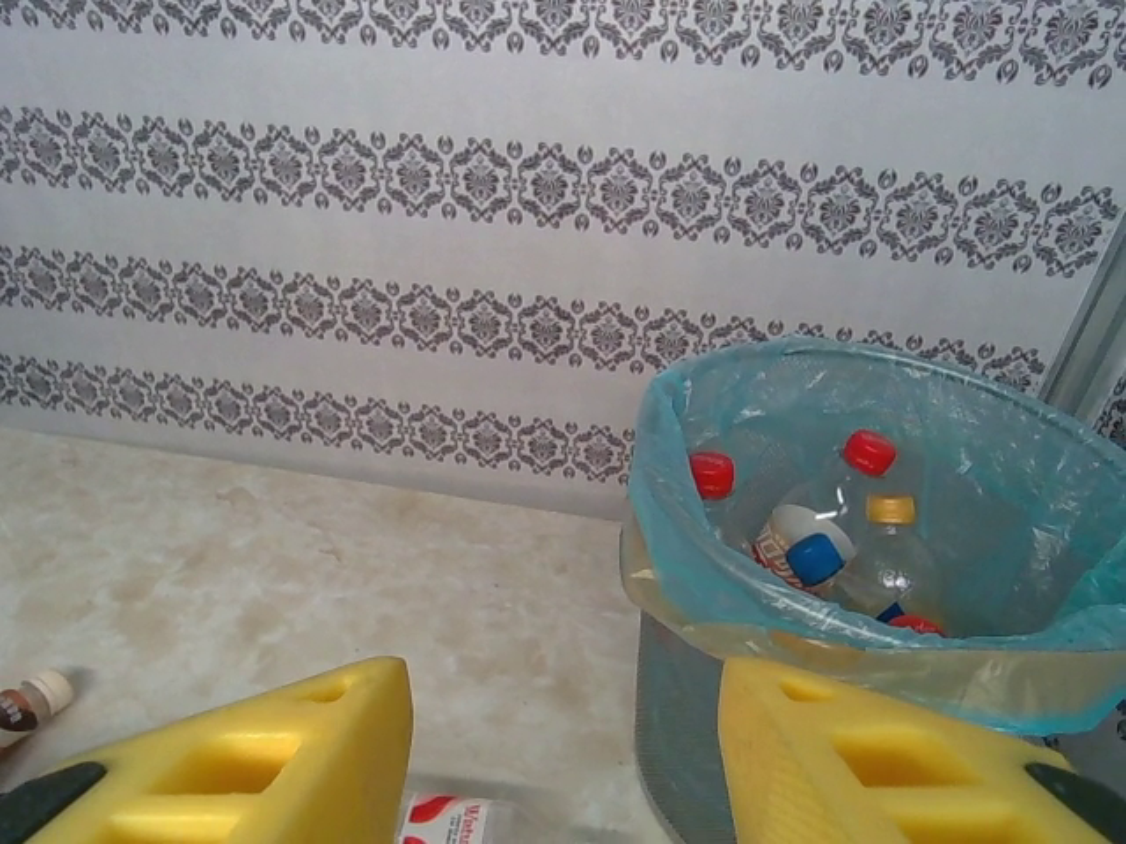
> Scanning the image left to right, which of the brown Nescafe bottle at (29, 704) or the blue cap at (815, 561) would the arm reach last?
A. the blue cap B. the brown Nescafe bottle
A. the blue cap
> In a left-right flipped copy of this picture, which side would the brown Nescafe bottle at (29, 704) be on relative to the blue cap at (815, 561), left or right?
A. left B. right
B. right
